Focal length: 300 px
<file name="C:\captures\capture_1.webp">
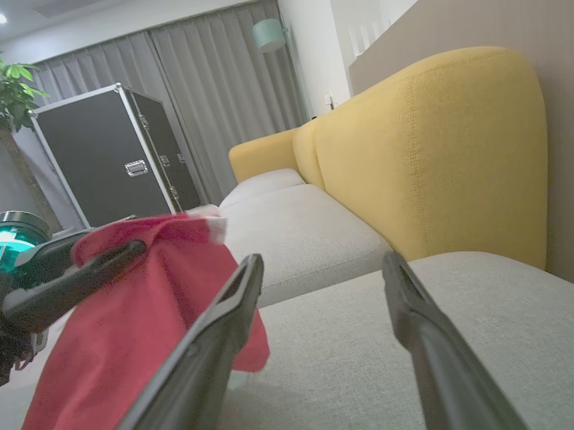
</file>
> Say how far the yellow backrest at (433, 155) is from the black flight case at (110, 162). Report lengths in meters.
2.564 m
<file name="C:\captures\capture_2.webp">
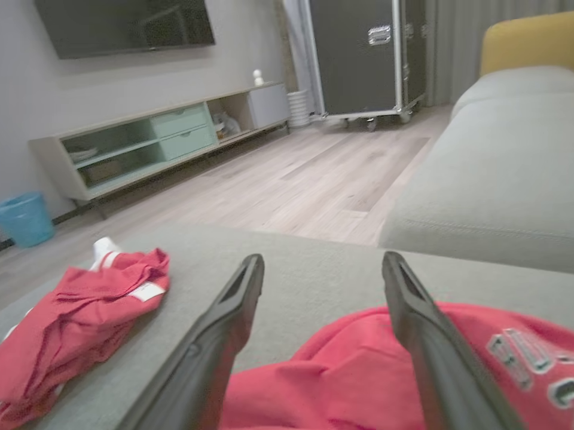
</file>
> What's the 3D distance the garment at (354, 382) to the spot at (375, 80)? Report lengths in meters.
2.539 m
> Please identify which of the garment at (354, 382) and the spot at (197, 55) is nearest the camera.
the garment at (354, 382)
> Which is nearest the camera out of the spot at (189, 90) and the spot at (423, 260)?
the spot at (423, 260)
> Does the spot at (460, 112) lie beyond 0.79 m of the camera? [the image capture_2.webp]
yes
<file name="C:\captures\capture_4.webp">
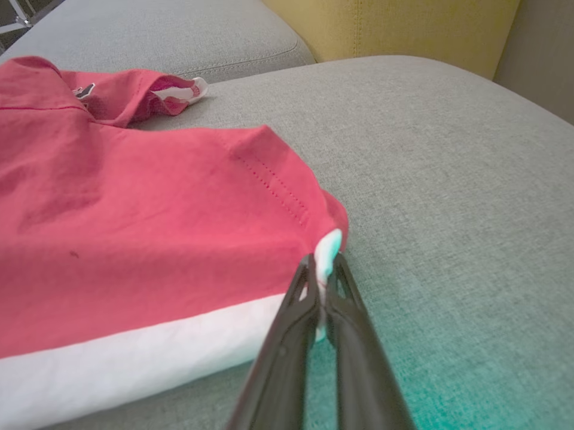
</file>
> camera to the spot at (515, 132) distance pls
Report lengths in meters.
0.186 m
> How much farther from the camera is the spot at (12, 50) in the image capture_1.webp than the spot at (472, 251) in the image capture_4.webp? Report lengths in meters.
3.122 m
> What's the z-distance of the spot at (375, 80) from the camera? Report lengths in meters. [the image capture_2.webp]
2.310 m
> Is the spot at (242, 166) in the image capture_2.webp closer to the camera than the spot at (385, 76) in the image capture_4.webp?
no
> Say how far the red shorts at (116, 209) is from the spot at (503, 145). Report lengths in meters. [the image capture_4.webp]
0.223 m
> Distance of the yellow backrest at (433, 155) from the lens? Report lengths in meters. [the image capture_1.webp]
0.517 m
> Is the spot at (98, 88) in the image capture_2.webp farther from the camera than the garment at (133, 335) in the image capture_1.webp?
yes
